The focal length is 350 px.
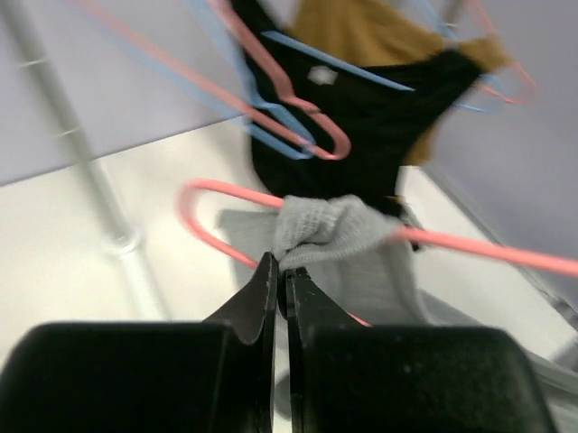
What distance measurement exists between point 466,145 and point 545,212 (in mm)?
194

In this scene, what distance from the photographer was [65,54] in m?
0.524

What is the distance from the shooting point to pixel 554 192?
601 mm

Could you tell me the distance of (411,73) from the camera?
392mm

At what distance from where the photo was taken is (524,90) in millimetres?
587

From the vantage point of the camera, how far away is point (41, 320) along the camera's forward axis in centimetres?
50.6

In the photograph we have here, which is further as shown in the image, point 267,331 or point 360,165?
point 360,165

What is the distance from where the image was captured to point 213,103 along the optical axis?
0.716 m

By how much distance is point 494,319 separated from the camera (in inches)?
22.54

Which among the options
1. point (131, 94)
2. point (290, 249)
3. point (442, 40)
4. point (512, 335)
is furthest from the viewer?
point (131, 94)

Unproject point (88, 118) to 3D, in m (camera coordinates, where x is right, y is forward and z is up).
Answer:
(-0.358, 0.617, 0.179)

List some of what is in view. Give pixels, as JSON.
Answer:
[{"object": "pink hanger", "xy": [470, 248]}]

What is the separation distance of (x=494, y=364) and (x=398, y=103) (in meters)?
0.419

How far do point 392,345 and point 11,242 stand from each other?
714mm

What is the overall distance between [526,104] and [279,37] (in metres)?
0.447

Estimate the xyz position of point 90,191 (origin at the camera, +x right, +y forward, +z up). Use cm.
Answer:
(-25.6, 44.8, 3.6)

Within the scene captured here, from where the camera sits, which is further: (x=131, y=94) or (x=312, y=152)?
(x=131, y=94)

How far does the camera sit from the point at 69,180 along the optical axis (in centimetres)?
65.4
